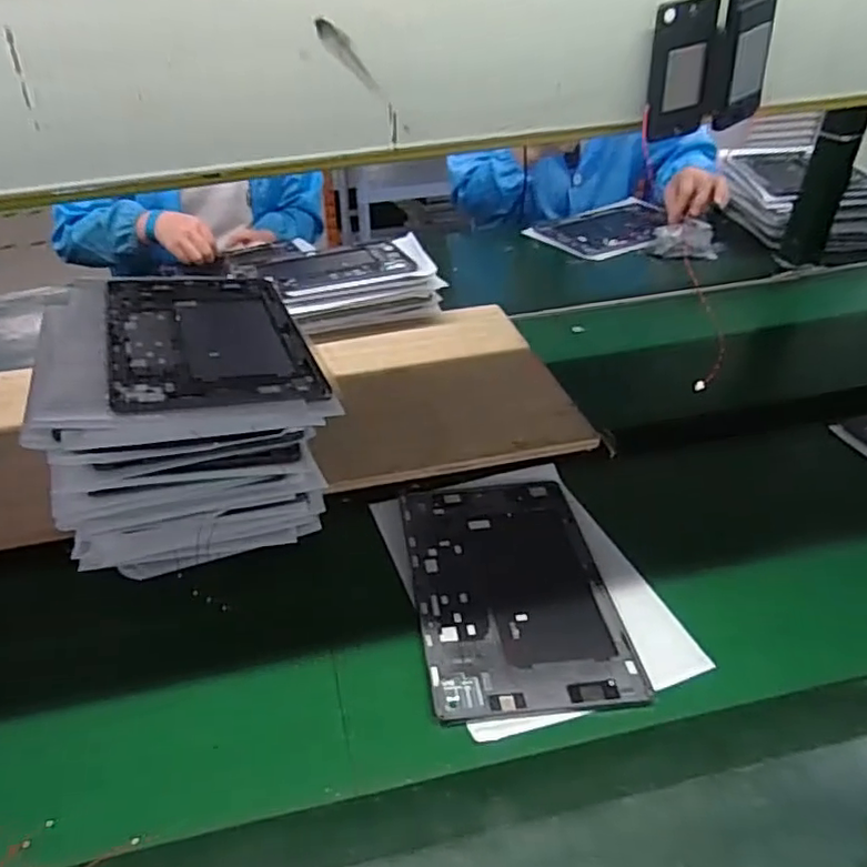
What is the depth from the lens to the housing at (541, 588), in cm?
59.2
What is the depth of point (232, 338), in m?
0.62
